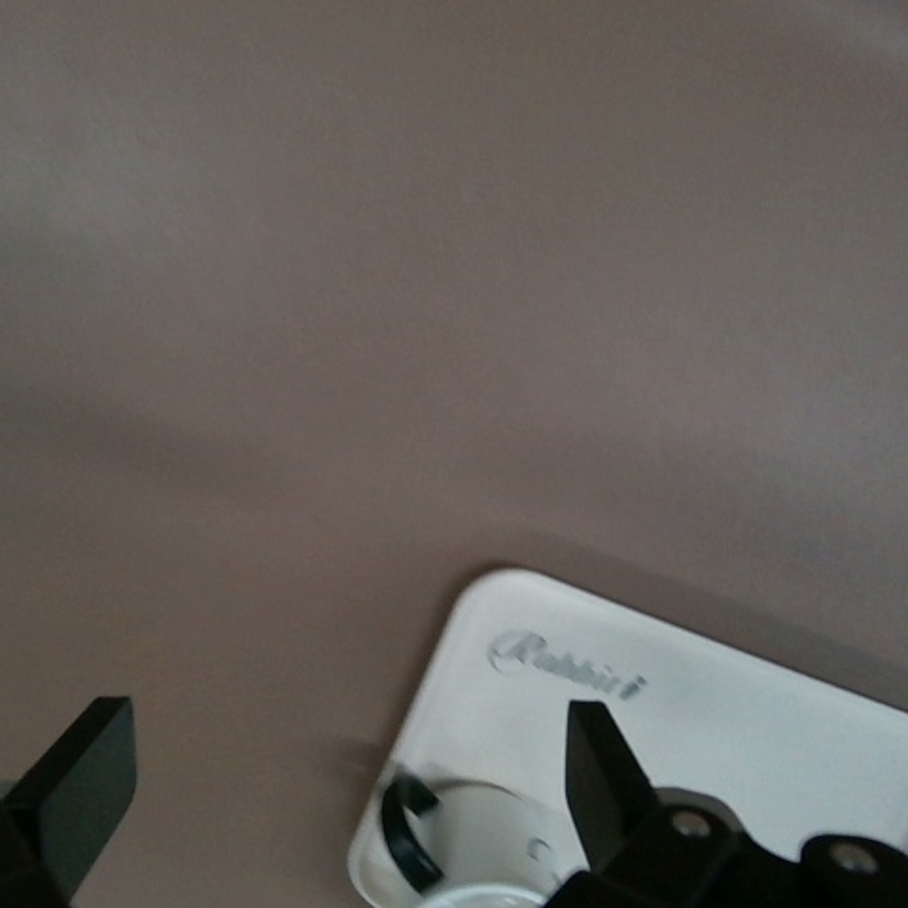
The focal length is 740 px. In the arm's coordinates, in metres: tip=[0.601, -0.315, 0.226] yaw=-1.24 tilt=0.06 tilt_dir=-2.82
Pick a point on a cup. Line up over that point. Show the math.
Cup: at (479, 852)
Going straight down, the gripper lands at: (376, 517)
Offset right in the picture ≈ 0.047 m
Offset up in the picture ≈ -0.156 m
Picture right, in the arm's axes = (cos(yaw), sin(yaw)) = (cos(-1.24), sin(-1.24)) = (0.325, -0.946)
Picture up, in the arm's axes = (-sin(yaw), cos(yaw)) = (0.946, 0.325)
Move = offset right × picture right + offset up × picture up = 0.047 × (0.325, -0.946) + (-0.156) × (0.946, 0.325) = (-0.132, -0.095) m
Goal = tip + move = (0.601, -0.315) + (-0.132, -0.095) = (0.469, -0.410) m
Length of the move = √((-0.132)² + (-0.095)²) = 0.163 m
Lined up already (within 0.02 m)? 0.163 ≥ 0.02, so no
